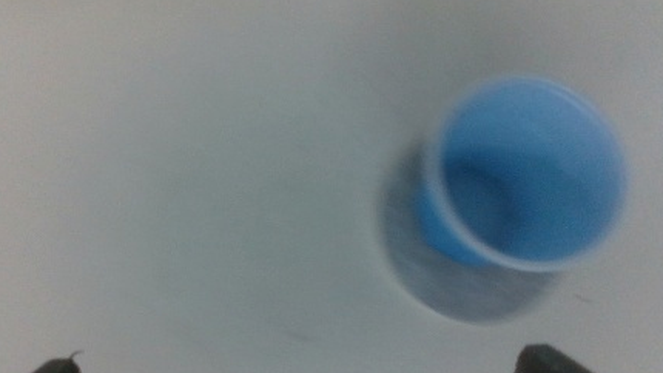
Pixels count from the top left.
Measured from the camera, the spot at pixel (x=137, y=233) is 32 cm away.
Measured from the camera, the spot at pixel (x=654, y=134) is 35 cm away.
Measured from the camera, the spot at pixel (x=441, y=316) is 32 cm away.
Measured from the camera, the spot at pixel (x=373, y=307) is 32 cm away.
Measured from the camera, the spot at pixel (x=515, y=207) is 33 cm away.
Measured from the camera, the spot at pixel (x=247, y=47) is 35 cm away.
